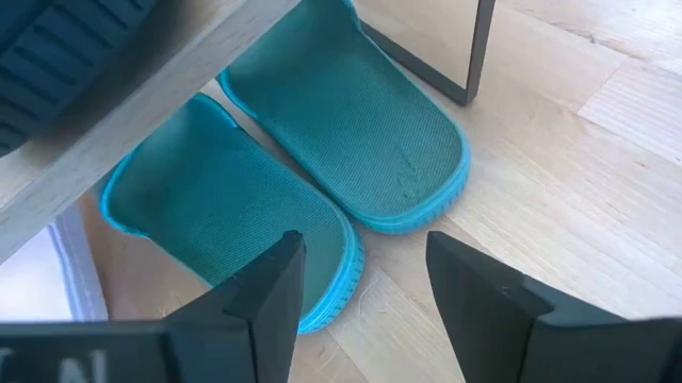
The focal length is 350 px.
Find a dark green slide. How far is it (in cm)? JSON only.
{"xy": [199, 195], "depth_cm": 22.5}
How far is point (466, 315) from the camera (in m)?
0.08
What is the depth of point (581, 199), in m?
0.18
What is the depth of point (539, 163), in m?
0.20
